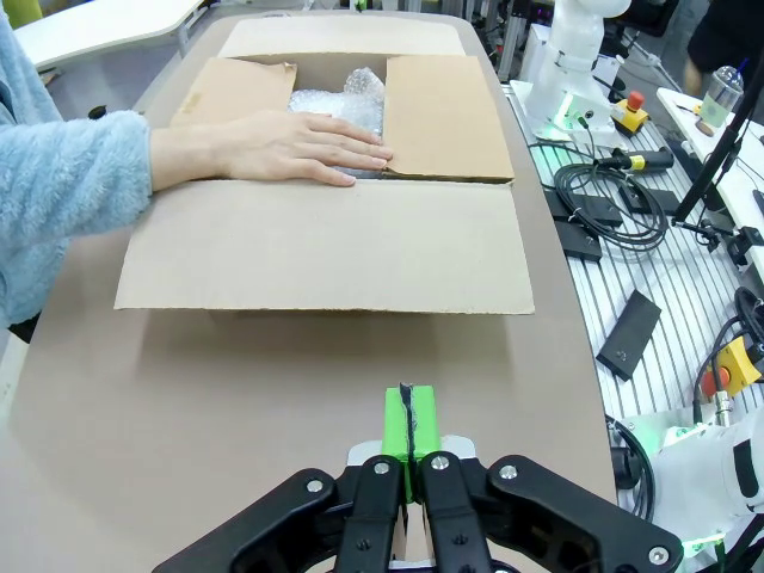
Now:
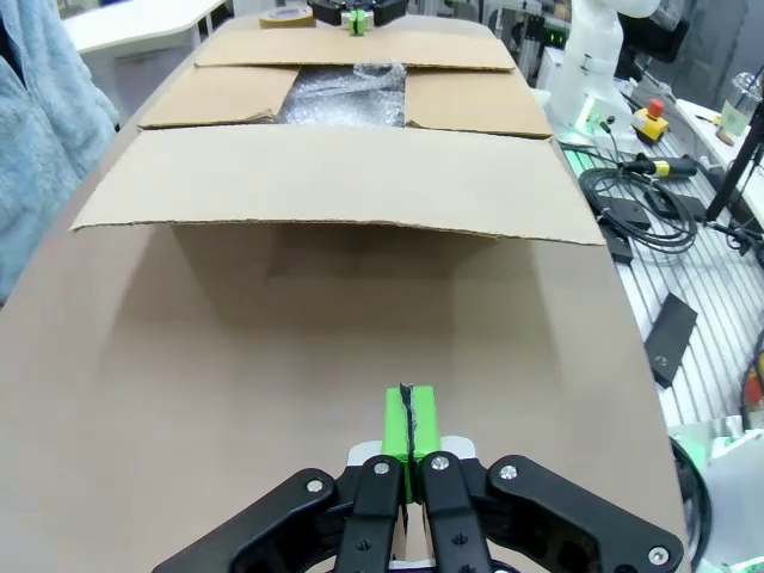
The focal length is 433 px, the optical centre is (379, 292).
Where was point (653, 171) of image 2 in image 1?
[629, 166]
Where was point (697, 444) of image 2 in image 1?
[652, 433]
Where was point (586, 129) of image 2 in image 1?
[565, 124]
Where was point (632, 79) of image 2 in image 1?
[618, 56]
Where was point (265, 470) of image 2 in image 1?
[280, 468]
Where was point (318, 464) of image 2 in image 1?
[317, 465]
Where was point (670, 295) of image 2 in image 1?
[635, 292]
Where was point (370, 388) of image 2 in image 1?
[360, 400]
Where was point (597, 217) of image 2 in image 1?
[569, 217]
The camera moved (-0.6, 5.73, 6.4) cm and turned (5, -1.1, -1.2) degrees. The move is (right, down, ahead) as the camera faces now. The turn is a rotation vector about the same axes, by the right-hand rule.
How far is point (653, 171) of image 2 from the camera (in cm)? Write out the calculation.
Match in image 1: (629, 166)
Lens distortion: too large to triangulate
Depth ≈ 71.2 cm
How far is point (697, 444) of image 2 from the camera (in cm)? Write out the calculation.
Match in image 1: (652, 433)
Lens distortion: too large to triangulate
Depth ≈ 39.2 cm
